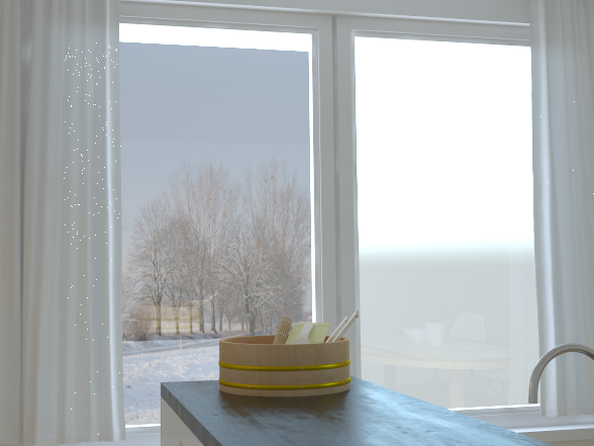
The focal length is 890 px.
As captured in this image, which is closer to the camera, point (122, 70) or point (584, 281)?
point (122, 70)

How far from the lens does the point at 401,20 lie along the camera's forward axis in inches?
165

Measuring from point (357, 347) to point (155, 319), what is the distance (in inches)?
36.2

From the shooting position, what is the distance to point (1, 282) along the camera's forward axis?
3.54 meters

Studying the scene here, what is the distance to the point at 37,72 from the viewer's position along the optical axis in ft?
11.9

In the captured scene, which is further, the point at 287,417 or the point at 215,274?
the point at 215,274

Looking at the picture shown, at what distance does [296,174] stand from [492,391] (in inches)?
54.3

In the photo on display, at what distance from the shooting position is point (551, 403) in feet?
13.6

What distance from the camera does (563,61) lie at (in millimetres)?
4252

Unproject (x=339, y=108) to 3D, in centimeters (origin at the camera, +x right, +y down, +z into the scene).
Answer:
(20, -53, 409)

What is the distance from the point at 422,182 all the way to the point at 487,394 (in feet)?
3.41

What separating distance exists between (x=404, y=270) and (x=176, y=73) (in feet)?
4.53

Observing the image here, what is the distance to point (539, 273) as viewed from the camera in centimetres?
422

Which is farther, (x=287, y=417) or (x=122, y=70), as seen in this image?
(x=122, y=70)

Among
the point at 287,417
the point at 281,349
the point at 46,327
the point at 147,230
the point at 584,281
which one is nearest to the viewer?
the point at 287,417

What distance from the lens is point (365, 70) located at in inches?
164

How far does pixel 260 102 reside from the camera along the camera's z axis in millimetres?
4034

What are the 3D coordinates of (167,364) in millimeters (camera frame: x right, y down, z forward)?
(-558, 606, 3860)

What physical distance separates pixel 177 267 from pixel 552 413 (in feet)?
5.97

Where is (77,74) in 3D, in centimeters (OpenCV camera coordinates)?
(-91, -61, 366)

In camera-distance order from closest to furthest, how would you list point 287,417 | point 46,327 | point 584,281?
point 287,417 < point 46,327 < point 584,281

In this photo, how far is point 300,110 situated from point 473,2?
996mm

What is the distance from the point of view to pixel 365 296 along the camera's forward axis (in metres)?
4.11
